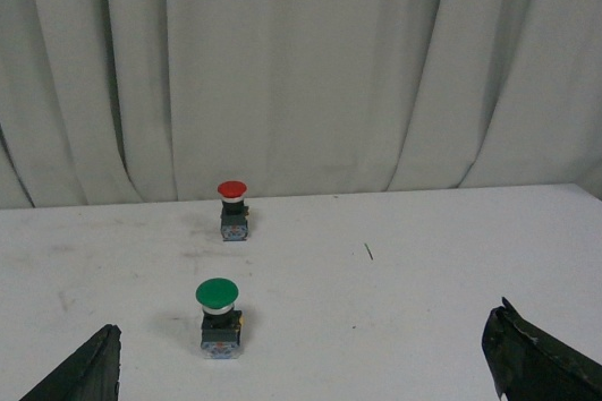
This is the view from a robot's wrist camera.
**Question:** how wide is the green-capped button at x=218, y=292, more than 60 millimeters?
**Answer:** nope

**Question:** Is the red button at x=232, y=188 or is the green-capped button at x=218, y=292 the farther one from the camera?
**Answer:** The red button, by depth.

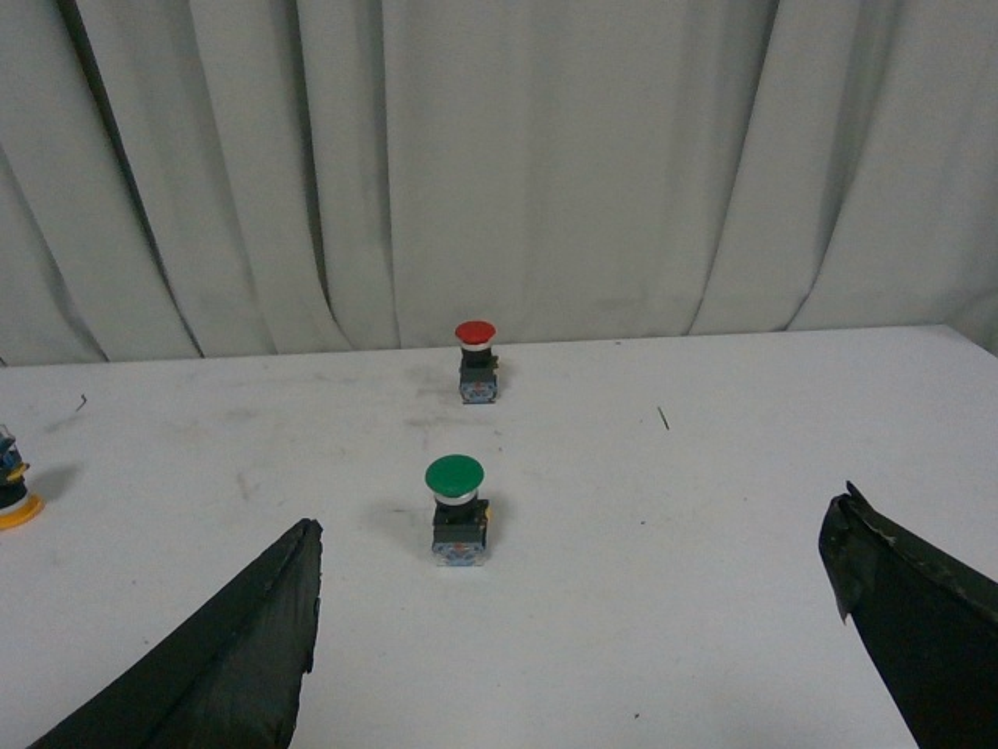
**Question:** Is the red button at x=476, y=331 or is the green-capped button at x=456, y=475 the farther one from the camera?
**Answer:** The red button, by depth.

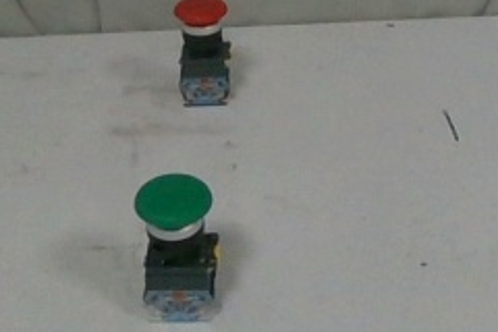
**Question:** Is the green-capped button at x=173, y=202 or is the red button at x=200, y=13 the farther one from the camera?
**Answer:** The red button, by depth.

